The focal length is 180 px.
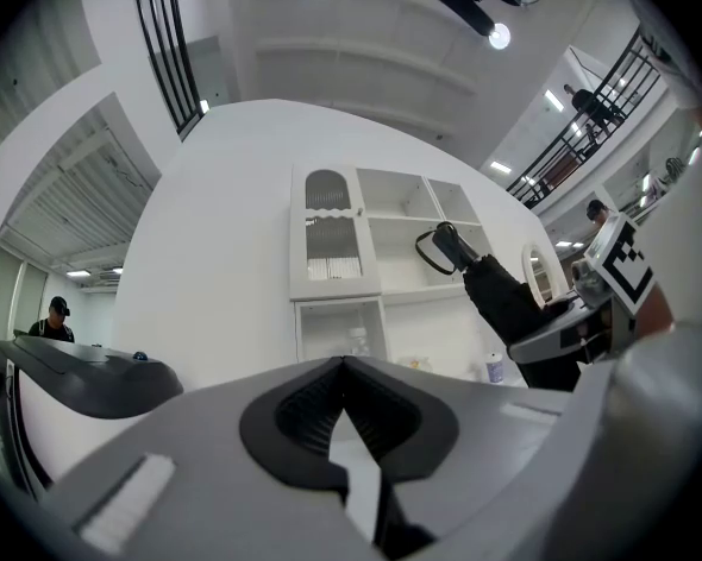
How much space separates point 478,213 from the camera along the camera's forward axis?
1.296 metres

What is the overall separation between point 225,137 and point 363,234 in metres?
1.613

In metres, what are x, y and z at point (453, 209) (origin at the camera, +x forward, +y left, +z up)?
(1.033, -0.673, 0.454)

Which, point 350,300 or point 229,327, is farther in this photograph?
point 229,327

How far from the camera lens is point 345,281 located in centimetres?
57.7

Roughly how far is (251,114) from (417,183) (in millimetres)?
1838

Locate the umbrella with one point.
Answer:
[505, 300]

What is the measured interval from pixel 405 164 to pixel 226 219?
4.542ft

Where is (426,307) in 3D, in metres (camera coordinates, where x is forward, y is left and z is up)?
(0.905, -0.396, -0.143)

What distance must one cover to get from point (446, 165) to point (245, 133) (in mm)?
1900

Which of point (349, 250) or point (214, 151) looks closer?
point (349, 250)

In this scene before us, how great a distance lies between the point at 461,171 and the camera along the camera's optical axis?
1.507 metres

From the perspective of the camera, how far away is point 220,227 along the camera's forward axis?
2.684 feet

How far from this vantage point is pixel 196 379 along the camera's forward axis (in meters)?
0.582

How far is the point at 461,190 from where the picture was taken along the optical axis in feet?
3.136

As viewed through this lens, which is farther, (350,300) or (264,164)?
(264,164)

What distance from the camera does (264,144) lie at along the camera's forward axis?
1.097m

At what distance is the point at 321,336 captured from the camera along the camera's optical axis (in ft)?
2.493
